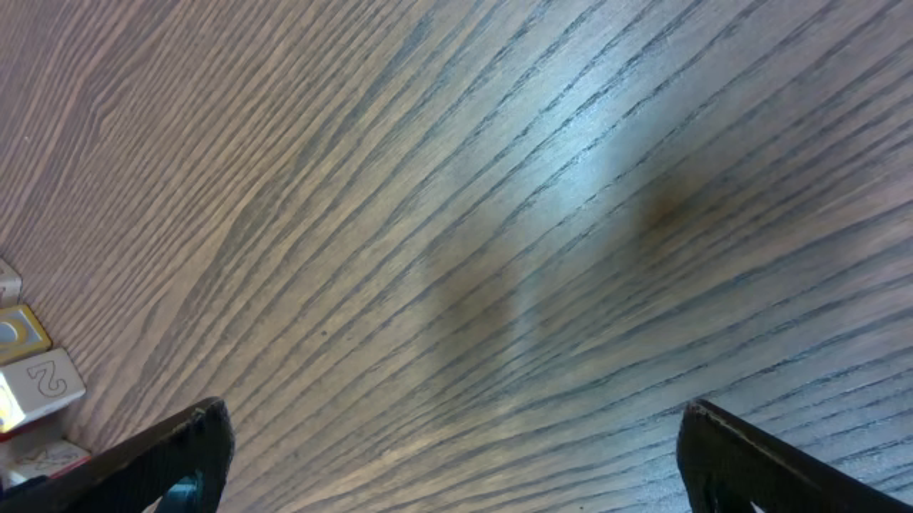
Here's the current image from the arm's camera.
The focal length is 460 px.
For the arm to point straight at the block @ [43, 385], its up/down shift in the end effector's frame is 9.8cm down.
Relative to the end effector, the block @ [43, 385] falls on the left.
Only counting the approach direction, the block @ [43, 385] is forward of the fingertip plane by 12.4cm.
